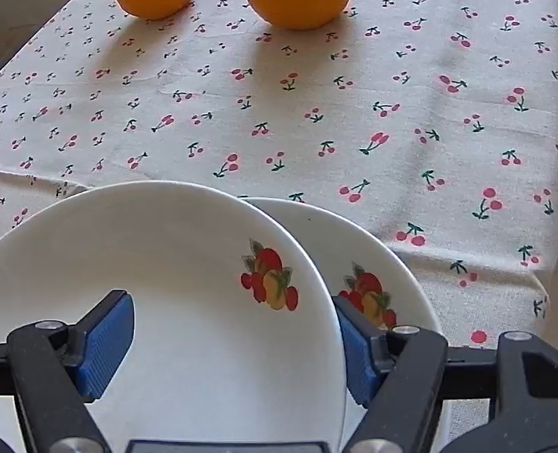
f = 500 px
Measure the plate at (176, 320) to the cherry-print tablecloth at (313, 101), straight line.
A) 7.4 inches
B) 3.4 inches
A

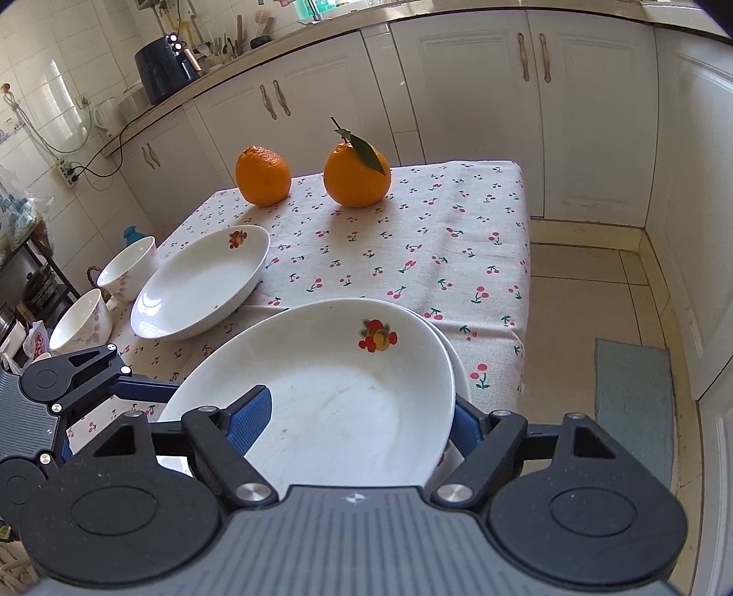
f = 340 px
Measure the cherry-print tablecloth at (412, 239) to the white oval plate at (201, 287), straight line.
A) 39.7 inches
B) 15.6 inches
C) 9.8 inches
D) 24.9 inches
C

